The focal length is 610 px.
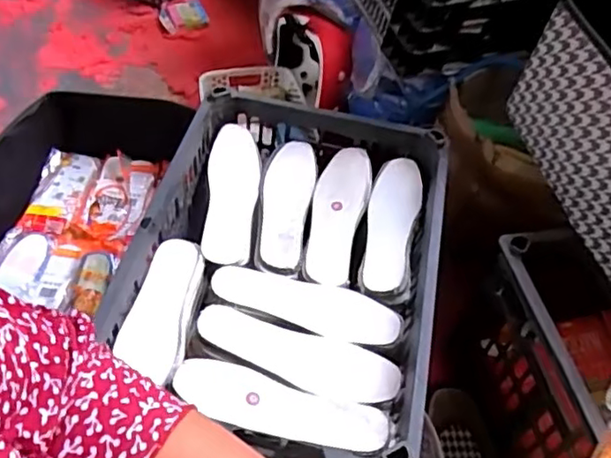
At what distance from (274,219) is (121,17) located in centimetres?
99.5

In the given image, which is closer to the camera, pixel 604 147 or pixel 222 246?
pixel 604 147

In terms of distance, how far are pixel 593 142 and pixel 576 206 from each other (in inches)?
3.42

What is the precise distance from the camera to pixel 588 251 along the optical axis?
753 millimetres

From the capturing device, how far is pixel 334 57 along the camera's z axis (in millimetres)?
1141

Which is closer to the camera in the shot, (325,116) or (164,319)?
(164,319)

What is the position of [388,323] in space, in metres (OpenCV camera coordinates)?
(0.094, 0.110, 0.723)

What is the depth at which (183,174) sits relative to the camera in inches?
31.46

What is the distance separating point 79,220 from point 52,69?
53.0cm

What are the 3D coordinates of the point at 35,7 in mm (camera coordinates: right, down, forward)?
(-690, -567, 1510)

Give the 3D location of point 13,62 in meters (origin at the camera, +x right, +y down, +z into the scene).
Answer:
(-0.647, -0.371, 1.305)

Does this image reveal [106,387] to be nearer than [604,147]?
Yes

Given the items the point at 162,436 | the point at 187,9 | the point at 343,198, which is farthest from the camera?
the point at 187,9

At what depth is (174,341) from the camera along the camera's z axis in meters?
0.692

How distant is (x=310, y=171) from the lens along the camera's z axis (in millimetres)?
872

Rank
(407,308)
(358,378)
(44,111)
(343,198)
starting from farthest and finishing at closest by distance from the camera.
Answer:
1. (44,111)
2. (343,198)
3. (407,308)
4. (358,378)

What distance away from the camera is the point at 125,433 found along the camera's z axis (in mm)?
294

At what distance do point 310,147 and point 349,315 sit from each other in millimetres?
274

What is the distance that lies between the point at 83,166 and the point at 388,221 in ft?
1.859

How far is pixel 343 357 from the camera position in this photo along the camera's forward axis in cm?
68.5

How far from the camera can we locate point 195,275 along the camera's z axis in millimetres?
735

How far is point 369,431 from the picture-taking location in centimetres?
60.7

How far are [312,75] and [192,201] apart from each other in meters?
0.541
